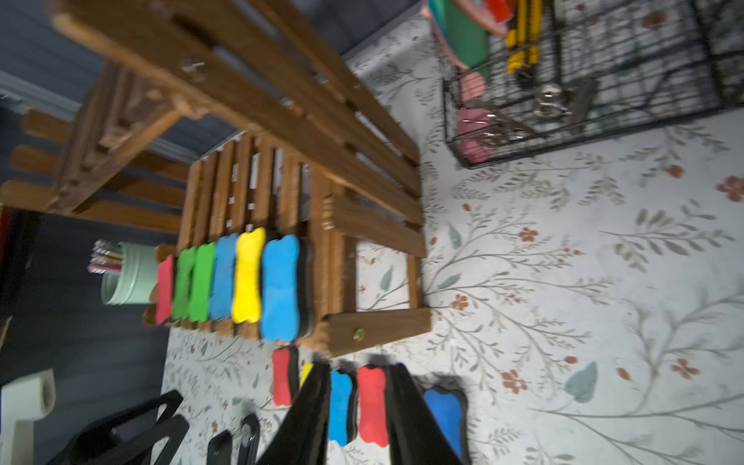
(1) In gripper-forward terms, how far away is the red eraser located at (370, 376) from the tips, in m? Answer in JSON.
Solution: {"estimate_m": 0.132}
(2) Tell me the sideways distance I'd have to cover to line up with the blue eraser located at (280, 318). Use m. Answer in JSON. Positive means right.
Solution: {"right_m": -0.058}
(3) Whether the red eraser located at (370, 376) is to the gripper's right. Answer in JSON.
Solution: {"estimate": true}
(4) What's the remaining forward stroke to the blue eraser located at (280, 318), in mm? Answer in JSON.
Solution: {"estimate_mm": 76}
